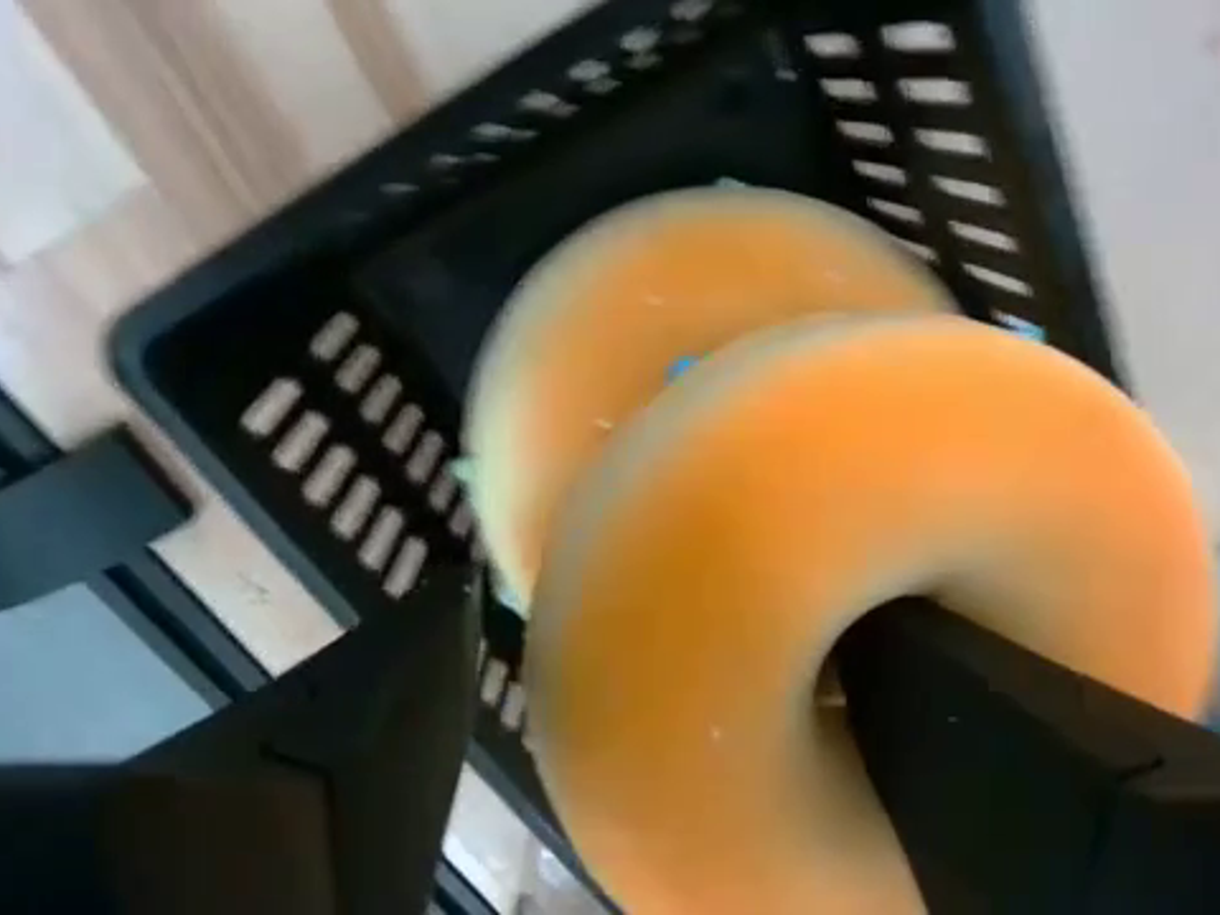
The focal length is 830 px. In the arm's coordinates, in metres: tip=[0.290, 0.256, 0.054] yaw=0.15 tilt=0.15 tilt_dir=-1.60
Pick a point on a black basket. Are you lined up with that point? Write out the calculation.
Black basket: pixel (250, 382)
Going straight down, the gripper lands at: (662, 603)
Offset right in the picture ≈ -0.060 m
Offset up in the picture ≈ 0.021 m
Picture right, in the arm's axes = (cos(yaw), sin(yaw)) = (cos(0.15), sin(0.15)) = (0.989, 0.149)
Picture up, in the arm's axes = (-sin(yaw), cos(yaw)) = (-0.149, 0.989)
Move = offset right × picture right + offset up × picture up = -0.060 × (0.989, 0.149) + 0.021 × (-0.149, 0.989) = (-0.062, 0.012) m
New position = tip + move = (0.290, 0.256) + (-0.062, 0.012) = (0.228, 0.268) m
Distance to move = √((-0.062)² + 0.012²) = 0.063 m
Lined up (within 0.02 m)? 0.063 ≥ 0.02, so no
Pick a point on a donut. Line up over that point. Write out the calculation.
Donut: pixel (888, 560)
Going straight down, the gripper lands at: (662, 603)
Offset right in the picture ≈ 0.020 m
Offset up in the picture ≈ 0.019 m
Picture right, in the arm's axes = (cos(yaw), sin(yaw)) = (cos(0.15), sin(0.15)) = (0.989, 0.149)
Picture up, in the arm's axes = (-sin(yaw), cos(yaw)) = (-0.149, 0.989)
Move = offset right × picture right + offset up × picture up = 0.020 × (0.989, 0.149) + 0.019 × (-0.149, 0.989) = (0.017, 0.022) m
New position = tip + move = (0.290, 0.256) + (0.017, 0.022) = (0.307, 0.278) m
Distance to move = √(0.017² + 0.022²) = 0.028 m
Already lined up (within 0.02 m)? 0.028 ≥ 0.02, so no
